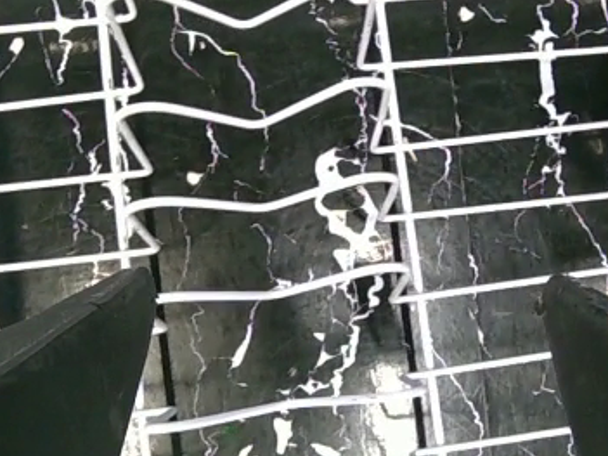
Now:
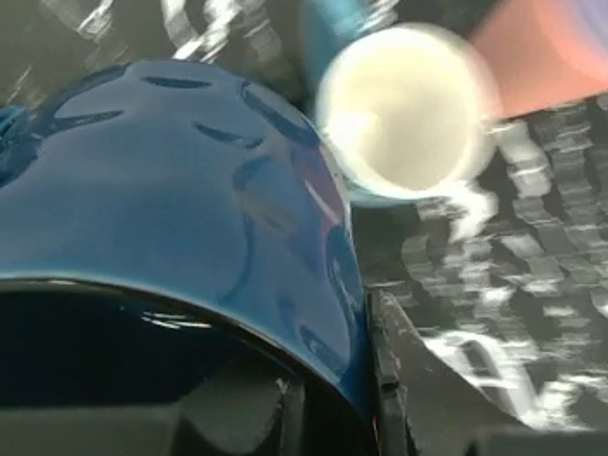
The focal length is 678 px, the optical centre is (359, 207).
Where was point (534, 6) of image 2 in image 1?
out of view
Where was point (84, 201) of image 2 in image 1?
moved
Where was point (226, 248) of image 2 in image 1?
moved
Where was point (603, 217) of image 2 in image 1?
out of view
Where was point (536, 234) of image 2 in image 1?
out of view
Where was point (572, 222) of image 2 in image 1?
out of view
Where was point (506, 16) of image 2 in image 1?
out of view
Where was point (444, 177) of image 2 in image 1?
out of view
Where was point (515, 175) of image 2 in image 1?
out of view
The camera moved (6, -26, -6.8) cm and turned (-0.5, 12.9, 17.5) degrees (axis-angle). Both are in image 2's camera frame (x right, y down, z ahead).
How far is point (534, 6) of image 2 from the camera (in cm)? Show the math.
Same point in image 1: out of view, so can't triangulate
Depth by eye ≈ 33.4 cm
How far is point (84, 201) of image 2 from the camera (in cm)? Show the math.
Same point in image 1: it moved, so can't triangulate
Depth by eye ≈ 9.3 cm
